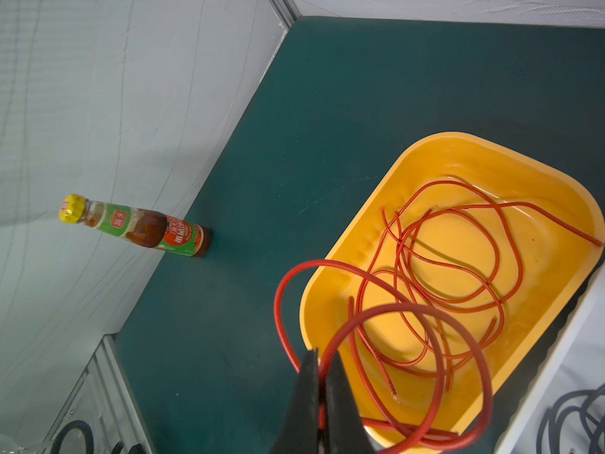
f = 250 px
Estimate the distance between the camera and the sauce bottle at (x=143, y=227).
1) 38.1 cm
2) 19.4 cm
=> 1
Tell me how far into the scene the spot at pixel (x=497, y=306) sits, measured from the camera.
1) 16.1 cm
2) 22.6 cm
=> 2
How far would I have to move to get from the sauce bottle at (x=143, y=227) to the spot at pixel (x=54, y=269) in a straight line?
1) 41.7 cm
2) 20.8 cm
=> 2
which of the spot at pixel (x=558, y=179) and the spot at pixel (x=379, y=79) does the camera see from farther away
1) the spot at pixel (x=558, y=179)
2) the spot at pixel (x=379, y=79)
=> 2
Say which is nearer to the lens: the spot at pixel (x=518, y=19) or the spot at pixel (x=553, y=366).
1) the spot at pixel (x=518, y=19)
2) the spot at pixel (x=553, y=366)
=> 2
